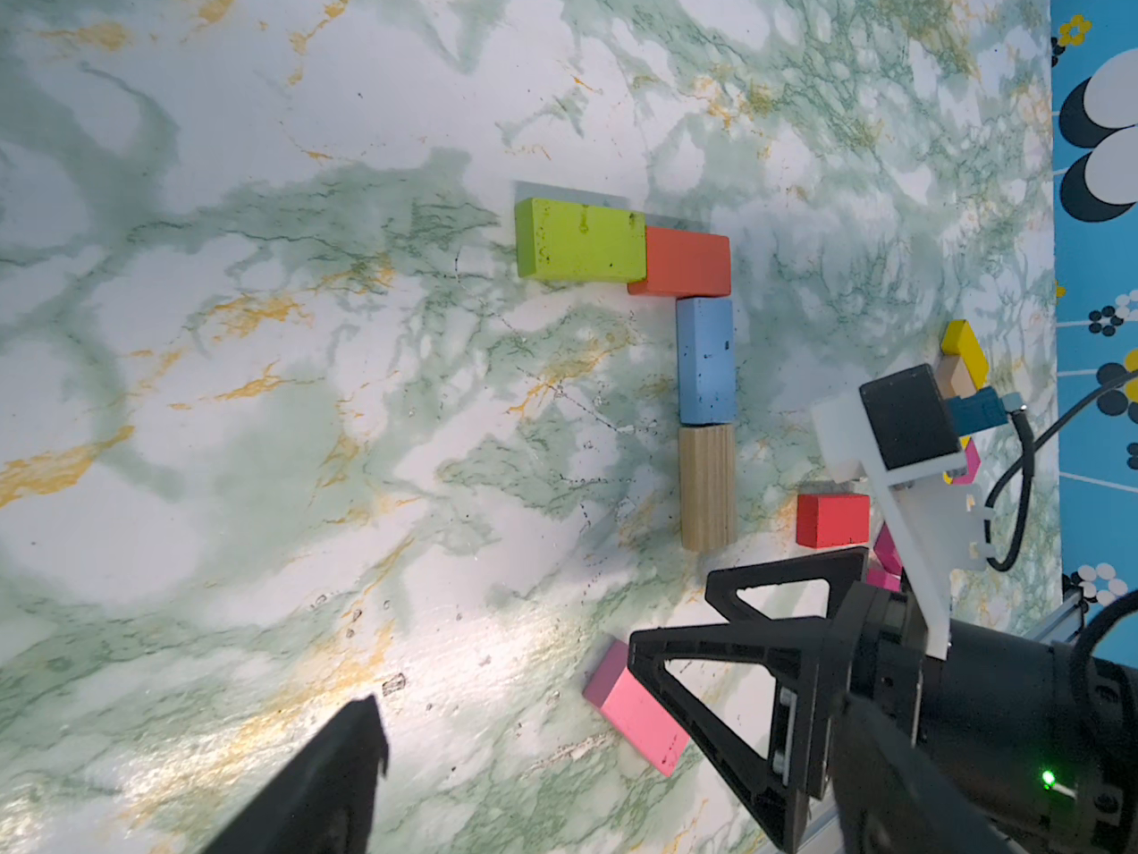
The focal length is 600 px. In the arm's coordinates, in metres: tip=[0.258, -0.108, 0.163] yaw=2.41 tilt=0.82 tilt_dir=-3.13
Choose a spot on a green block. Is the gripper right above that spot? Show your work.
Green block: pixel (581, 243)
Where the gripper would land: (330, 562)
Error right in the picture ≈ 0.094 m
Error up in the picture ≈ 0.118 m
Picture right, in the arm's axes = (cos(yaw), sin(yaw)) = (cos(2.41), sin(2.41)) = (-0.744, 0.668)
Picture up, in the arm's axes = (-sin(yaw), cos(yaw)) = (-0.668, -0.744)
Move = error right × picture right + error up × picture up = 0.094 × (-0.744, 0.668) + 0.118 × (-0.668, -0.744) = (-0.149, -0.025) m
Target = tip + move = (0.258, -0.108) + (-0.149, -0.025) = (0.109, -0.133) m
Distance to move = √((-0.149)² + (-0.025)²) = 0.151 m
Lined up (within 0.02 m)? 0.151 ≥ 0.02, so no
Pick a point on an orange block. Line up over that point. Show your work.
Orange block: pixel (688, 262)
Where the gripper would land: (330, 562)
Error right in the picture ≈ 0.161 m
Error up in the picture ≈ 0.120 m
Picture right, in the arm's axes = (cos(yaw), sin(yaw)) = (cos(2.41), sin(2.41)) = (-0.744, 0.668)
Picture up, in the arm's axes = (-sin(yaw), cos(yaw)) = (-0.668, -0.744)
Move = error right × picture right + error up × picture up = 0.161 × (-0.744, 0.668) + 0.120 × (-0.668, -0.744) = (-0.200, 0.018) m
Target = tip + move = (0.258, -0.108) + (-0.200, 0.018) = (0.058, -0.090) m
Distance to move = √((-0.200)² + 0.018²) = 0.201 m
Already lined up (within 0.02 m)? 0.201 ≥ 0.02, so no
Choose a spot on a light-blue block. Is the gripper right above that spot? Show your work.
Light-blue block: pixel (701, 315)
Where the gripper would land: (330, 562)
Error right in the picture ≈ 0.171 m
Error up in the picture ≈ 0.097 m
Picture right, in the arm's axes = (cos(yaw), sin(yaw)) = (cos(2.41), sin(2.41)) = (-0.744, 0.668)
Picture up, in the arm's axes = (-sin(yaw), cos(yaw)) = (-0.668, -0.744)
Move = error right × picture right + error up × picture up = 0.171 × (-0.744, 0.668) + 0.097 × (-0.668, -0.744) = (-0.192, 0.042) m
Target = tip + move = (0.258, -0.108) + (-0.192, 0.042) = (0.066, -0.066) m
Distance to move = √((-0.192)² + 0.042²) = 0.197 m
Lined up (within 0.02 m)? 0.197 ≥ 0.02, so no
